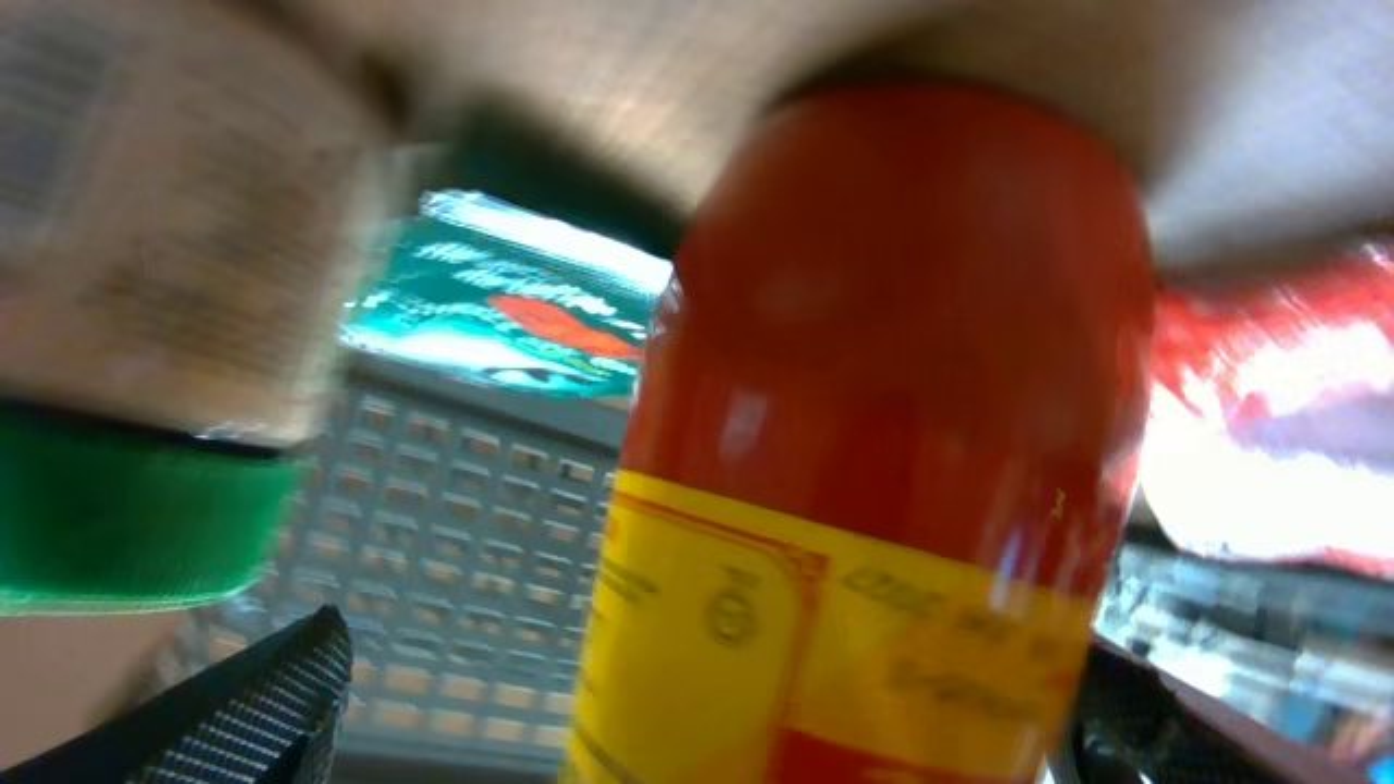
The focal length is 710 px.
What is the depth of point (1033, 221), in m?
0.072
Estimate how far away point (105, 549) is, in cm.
9.1
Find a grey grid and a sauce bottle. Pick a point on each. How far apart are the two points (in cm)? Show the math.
Grey grid: at (447, 519), depth ≈ 48.0 cm
Sauce bottle: at (867, 508), depth ≈ 6.9 cm
Gap across the image ≈ 19.8 cm
Depth gap = 48.0 - 6.9 = 41.1 cm
Total distance = √(gap across the image² + depth gap²) = √(19.8² + 41.1²) = 45.6 cm
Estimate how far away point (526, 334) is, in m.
0.223
